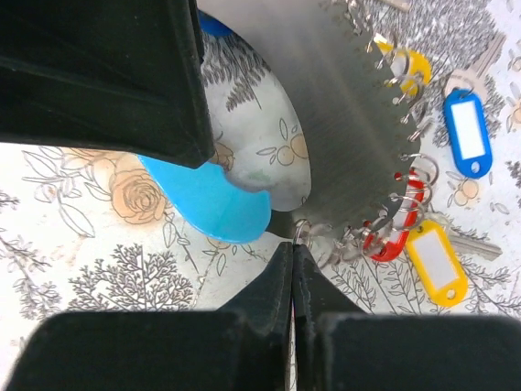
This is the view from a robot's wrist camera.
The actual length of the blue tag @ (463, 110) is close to 4.8 cm.
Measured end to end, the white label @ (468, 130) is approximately 3.0 cm.
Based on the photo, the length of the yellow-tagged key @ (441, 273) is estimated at 4.5 cm.
